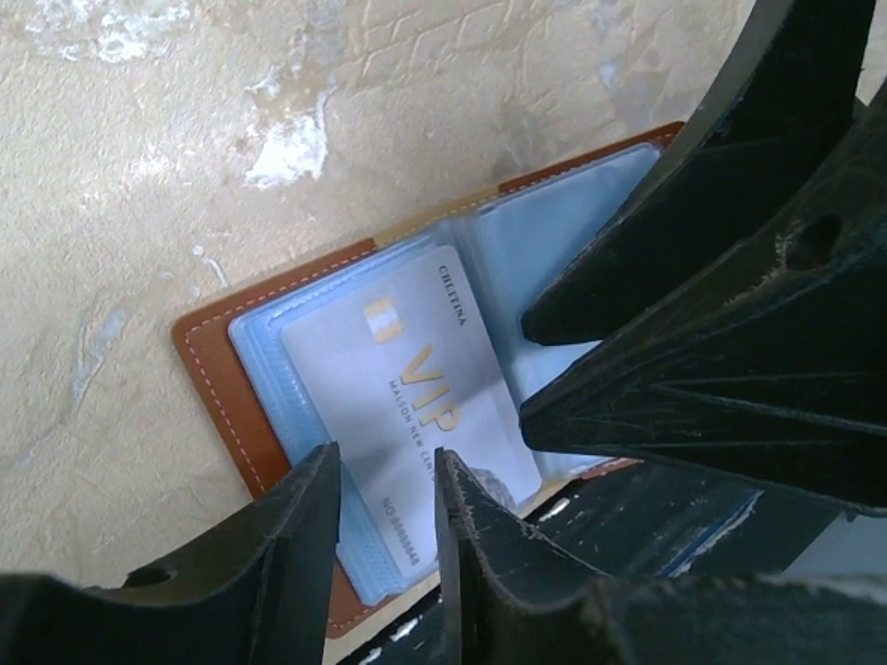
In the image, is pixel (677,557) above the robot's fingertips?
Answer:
No
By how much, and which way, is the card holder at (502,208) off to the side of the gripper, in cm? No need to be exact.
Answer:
Right by 3 centimeters
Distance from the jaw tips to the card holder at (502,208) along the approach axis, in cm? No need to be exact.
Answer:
6 centimeters
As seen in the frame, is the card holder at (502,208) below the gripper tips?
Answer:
No
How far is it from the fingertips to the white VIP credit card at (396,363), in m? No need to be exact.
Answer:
0.03 meters
